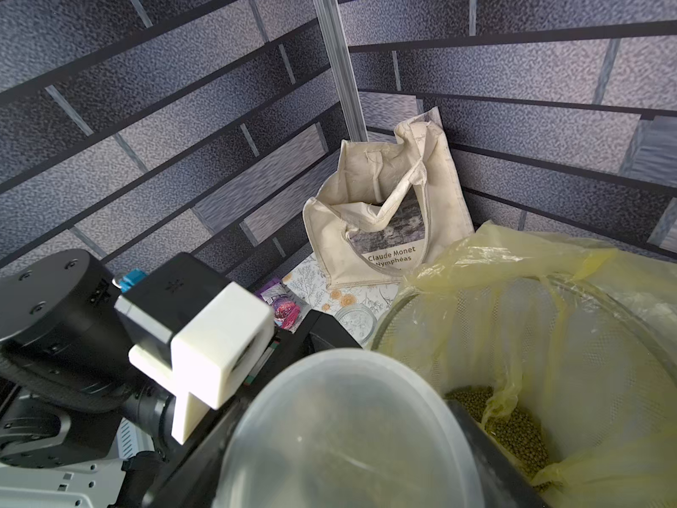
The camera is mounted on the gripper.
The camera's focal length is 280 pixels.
[INFO] distance from camera to the surface at (350, 259) (m): 0.667
[INFO] the surface at (397, 64) z-depth (m): 0.583
[INFO] farther from lens, the surface at (362, 150) or the surface at (38, 277): surface at (362, 150)
[INFO] farther item, the surface at (652, 324) vs the surface at (255, 128): surface at (255, 128)
[INFO] the surface at (78, 351) z-depth (m): 0.158
